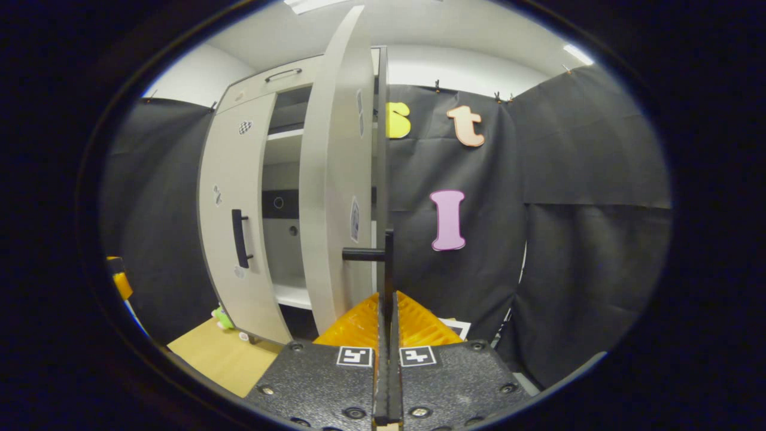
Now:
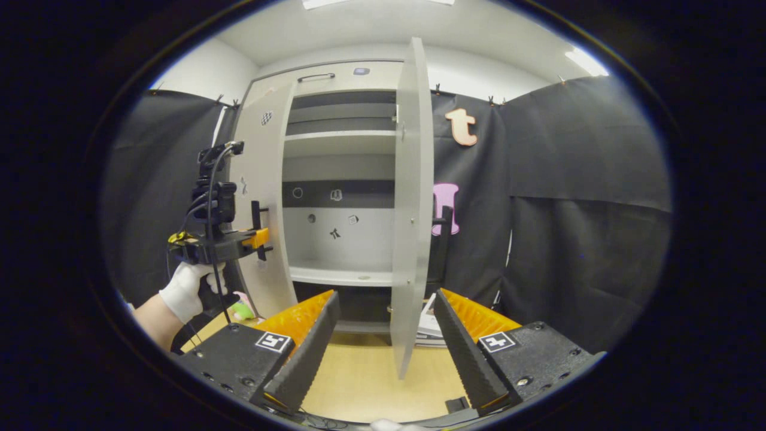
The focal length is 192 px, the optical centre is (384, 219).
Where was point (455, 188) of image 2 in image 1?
[460, 195]
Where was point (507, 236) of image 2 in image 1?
[521, 249]
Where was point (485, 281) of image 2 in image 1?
[494, 298]
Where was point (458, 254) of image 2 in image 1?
[463, 269]
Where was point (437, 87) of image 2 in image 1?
[436, 84]
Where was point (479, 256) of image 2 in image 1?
[488, 272]
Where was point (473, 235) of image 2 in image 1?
[481, 249]
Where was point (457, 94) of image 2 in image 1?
[459, 91]
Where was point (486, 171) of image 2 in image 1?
[496, 175]
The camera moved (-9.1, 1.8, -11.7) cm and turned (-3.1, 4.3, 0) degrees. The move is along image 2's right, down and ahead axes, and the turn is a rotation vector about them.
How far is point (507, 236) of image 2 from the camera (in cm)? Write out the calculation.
Same point in image 1: (521, 249)
Lens distortion: too large to triangulate
Depth ~ 103.1 cm
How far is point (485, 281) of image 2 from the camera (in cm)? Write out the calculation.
Same point in image 1: (494, 298)
Lens distortion: too large to triangulate
Depth ~ 110.2 cm
